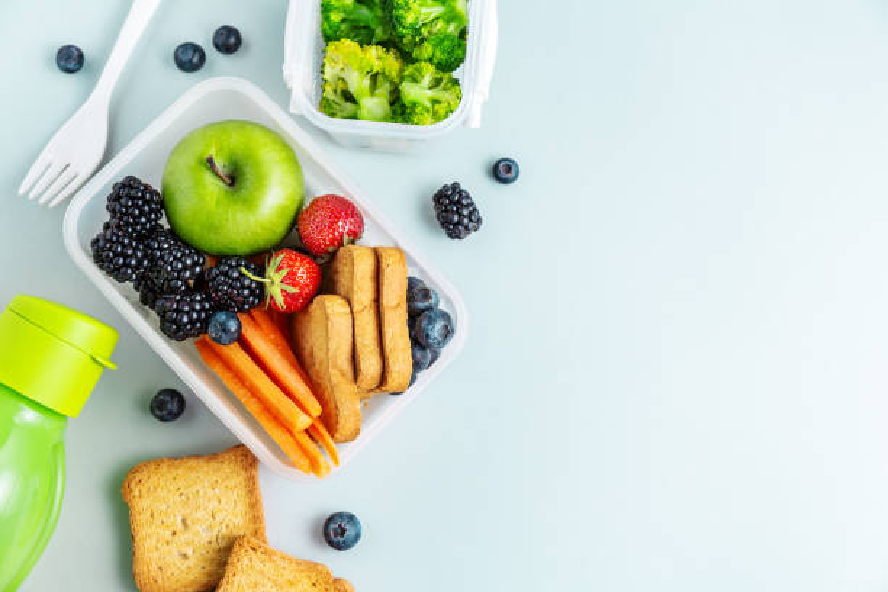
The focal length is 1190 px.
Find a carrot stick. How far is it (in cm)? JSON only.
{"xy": [256, 408], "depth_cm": 62.3}
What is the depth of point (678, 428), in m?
0.70
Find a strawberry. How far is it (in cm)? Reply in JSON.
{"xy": [289, 280], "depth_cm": 62.0}
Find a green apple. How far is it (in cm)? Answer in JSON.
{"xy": [232, 189], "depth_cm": 61.8}
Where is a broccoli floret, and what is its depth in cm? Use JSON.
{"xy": [360, 80], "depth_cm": 63.6}
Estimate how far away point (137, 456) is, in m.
0.67
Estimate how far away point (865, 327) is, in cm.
71.5
